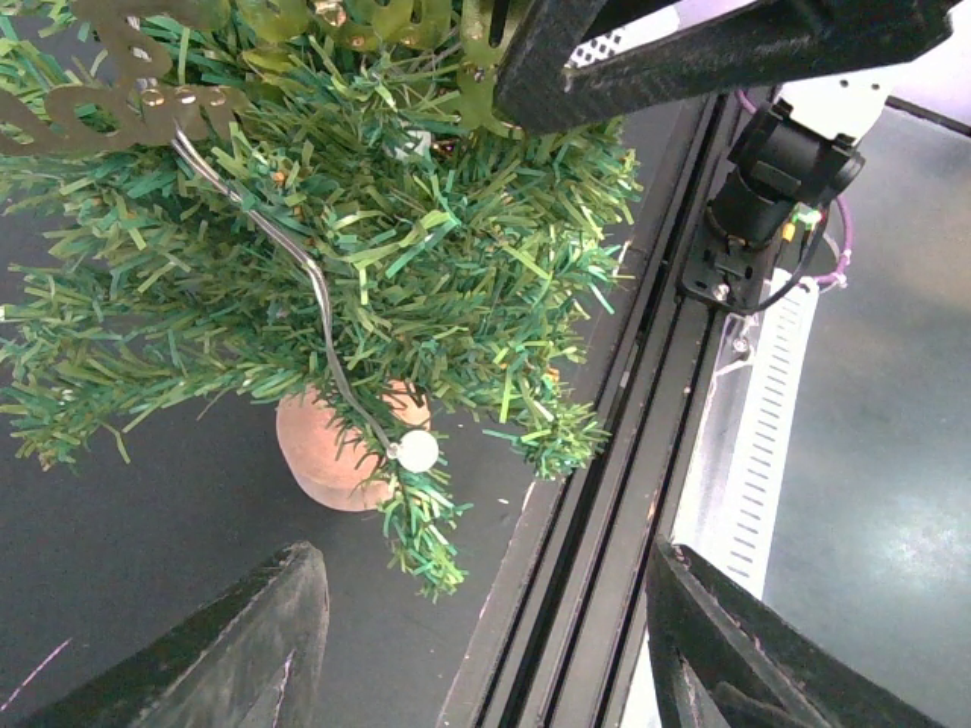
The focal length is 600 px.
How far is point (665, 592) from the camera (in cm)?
8.6
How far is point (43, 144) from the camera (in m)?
0.131
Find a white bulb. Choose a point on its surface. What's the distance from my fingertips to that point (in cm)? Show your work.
Where the fingertips would meet: at (491, 574), depth: about 9.6 cm
White bulb: at (419, 446), depth: about 21.9 cm
Forward = object depth - fingertip depth = 21.9 - 9.6 = 12.3 cm
Right of the fingertips: about -2.6 cm
Down from the fingertips: about -0.4 cm
Straight-line distance = sqrt(forward^2 + right^2 + down^2) = sqrt(12.3^2 + (-2.6)^2 + (-0.4)^2) = 12.6 cm
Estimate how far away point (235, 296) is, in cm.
18.8
